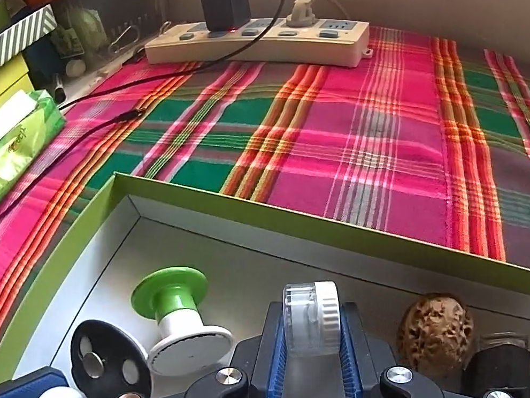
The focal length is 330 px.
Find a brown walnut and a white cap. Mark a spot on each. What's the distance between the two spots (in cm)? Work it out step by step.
Brown walnut: at (437, 333), depth: about 9.9 cm
White cap: at (311, 317), depth: about 10.7 cm
Gap across the image: about 4.2 cm
Depth gap = 10.7 - 9.9 = 0.8 cm
Total distance = sqrt(gap across the image^2 + depth gap^2) = sqrt(4.2^2 + 0.8^2) = 4.3 cm
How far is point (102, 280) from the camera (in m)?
0.15
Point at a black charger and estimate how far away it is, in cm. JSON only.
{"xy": [257, 42], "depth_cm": 28.1}
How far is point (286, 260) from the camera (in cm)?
14.9
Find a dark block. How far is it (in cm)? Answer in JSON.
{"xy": [498, 365], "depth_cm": 9.4}
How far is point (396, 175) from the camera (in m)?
0.18
